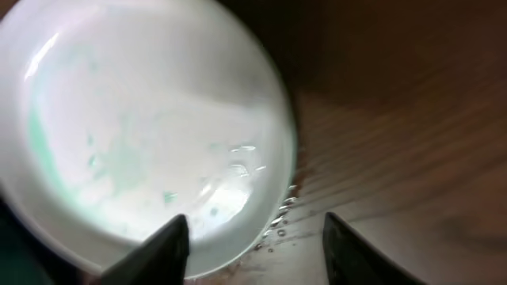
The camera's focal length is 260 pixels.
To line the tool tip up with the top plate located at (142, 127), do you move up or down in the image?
up
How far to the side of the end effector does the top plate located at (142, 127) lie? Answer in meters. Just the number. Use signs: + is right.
-0.071
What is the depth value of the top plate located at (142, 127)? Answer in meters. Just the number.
0.166
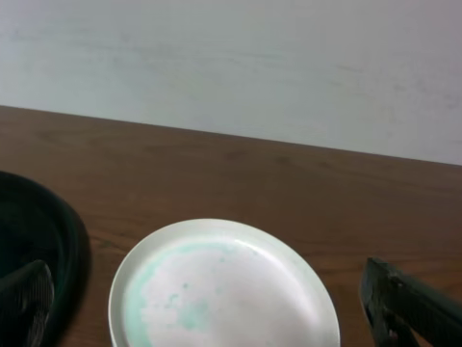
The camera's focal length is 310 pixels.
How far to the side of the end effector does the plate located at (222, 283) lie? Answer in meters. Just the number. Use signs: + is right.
0.020
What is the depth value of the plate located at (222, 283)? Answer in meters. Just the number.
0.290
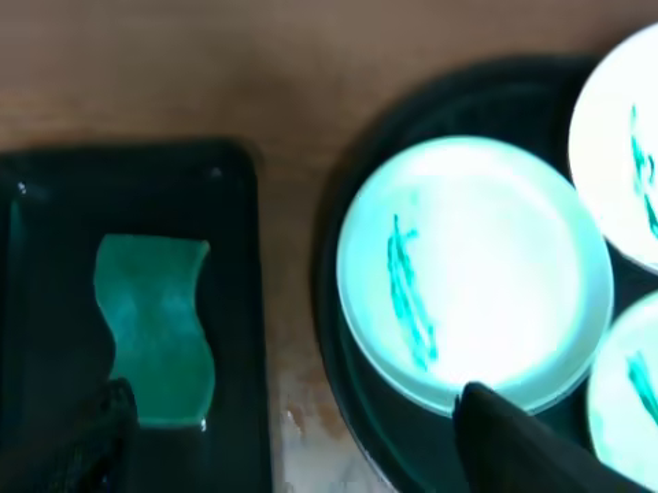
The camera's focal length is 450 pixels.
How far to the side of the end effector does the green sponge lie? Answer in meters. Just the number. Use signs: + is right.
-0.086
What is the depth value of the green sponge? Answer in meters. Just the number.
0.278
